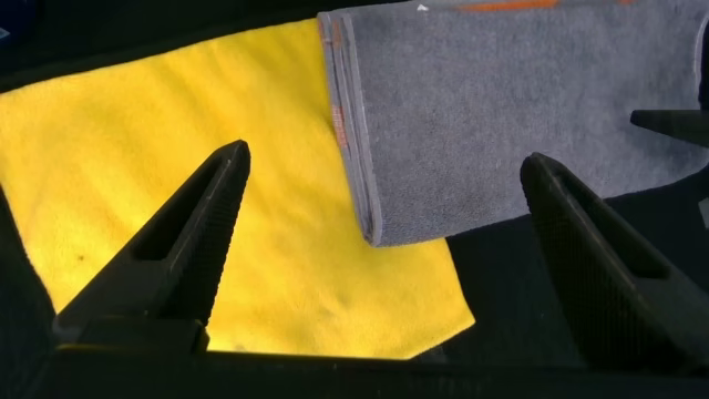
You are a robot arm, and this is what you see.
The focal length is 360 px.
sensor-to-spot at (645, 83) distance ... 30.8 cm.
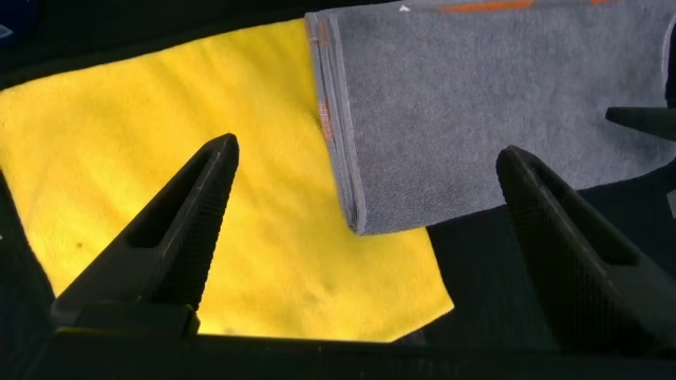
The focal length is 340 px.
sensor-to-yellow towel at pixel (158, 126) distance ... 24.7 cm.
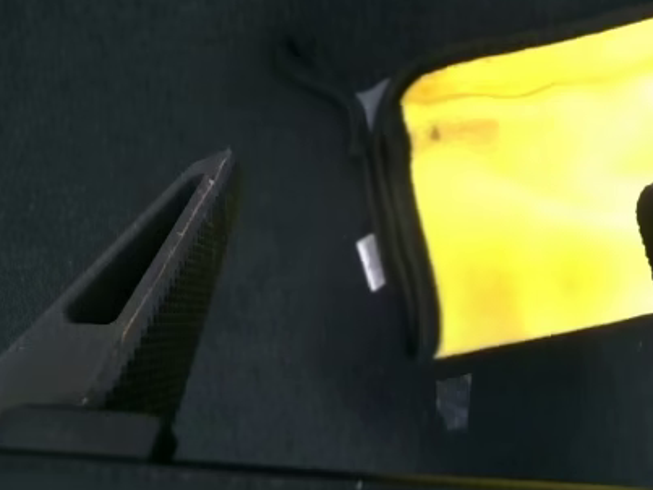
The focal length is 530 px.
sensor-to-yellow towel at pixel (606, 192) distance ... 24.0 cm.
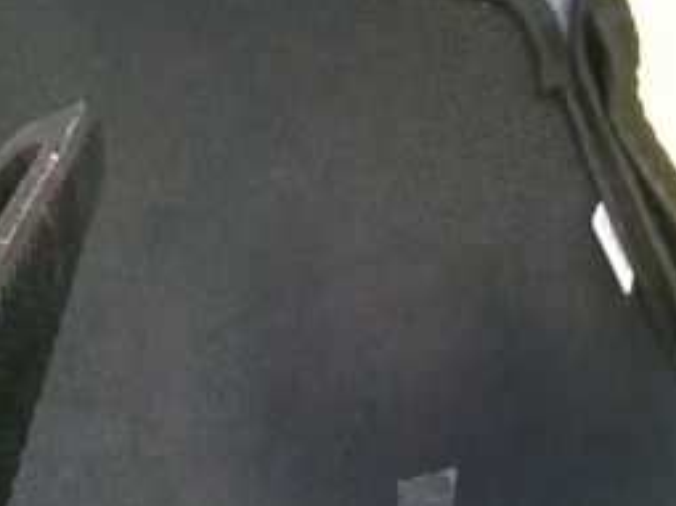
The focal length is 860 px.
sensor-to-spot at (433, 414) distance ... 25.1 cm.
